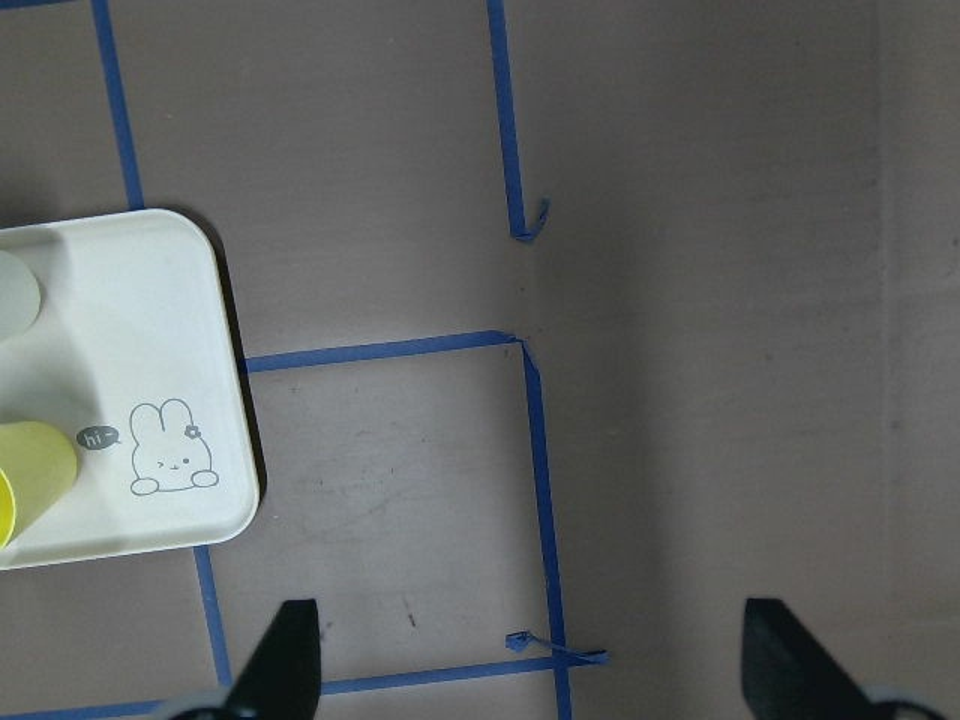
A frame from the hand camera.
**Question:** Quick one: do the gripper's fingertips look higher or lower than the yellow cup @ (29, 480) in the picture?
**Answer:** Lower.

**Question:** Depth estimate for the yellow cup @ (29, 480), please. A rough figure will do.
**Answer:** Approximately 16in.

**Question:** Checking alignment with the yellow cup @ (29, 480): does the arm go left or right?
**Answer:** Left.

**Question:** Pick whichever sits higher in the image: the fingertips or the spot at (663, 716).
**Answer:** The fingertips.

